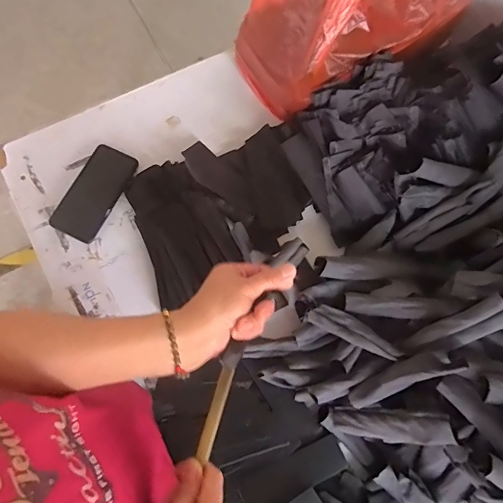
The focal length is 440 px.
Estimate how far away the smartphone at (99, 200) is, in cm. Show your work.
Edge pixels: (121, 152), (66, 235)
Real size across the view ≈ 16.6 cm
Size in pixels = √((121 − 66)² + (235 − 152)²) = 100 px
Depth = focal length × real size ÷ size in pixels = 440 × 16.6 ÷ 100 = 73.0 cm
